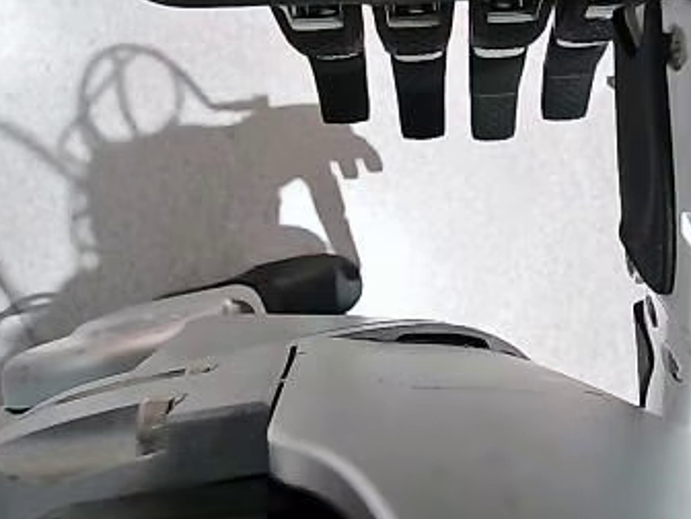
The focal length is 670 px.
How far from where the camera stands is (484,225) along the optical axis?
57.8 cm

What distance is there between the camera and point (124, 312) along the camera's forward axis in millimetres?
551

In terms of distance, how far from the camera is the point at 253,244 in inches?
22.36

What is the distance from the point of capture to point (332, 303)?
0.56 metres

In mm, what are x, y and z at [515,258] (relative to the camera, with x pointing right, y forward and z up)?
(151, 581, 0)

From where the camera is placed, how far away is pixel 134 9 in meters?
0.55

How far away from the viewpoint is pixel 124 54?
0.55m

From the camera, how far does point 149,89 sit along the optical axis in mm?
554

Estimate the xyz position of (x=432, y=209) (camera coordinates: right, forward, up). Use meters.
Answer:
(0.076, 0.574, 0.044)

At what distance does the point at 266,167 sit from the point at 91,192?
0.13 m

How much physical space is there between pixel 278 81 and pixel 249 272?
16.1 cm

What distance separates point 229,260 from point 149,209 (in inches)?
2.95

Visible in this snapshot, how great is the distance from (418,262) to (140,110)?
0.26 meters

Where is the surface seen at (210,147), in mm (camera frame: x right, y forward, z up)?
(-109, 563, 93)

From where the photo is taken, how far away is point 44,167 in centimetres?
55.4

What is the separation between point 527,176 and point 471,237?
0.08 m

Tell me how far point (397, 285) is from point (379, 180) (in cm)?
9.1

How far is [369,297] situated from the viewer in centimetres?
57.4
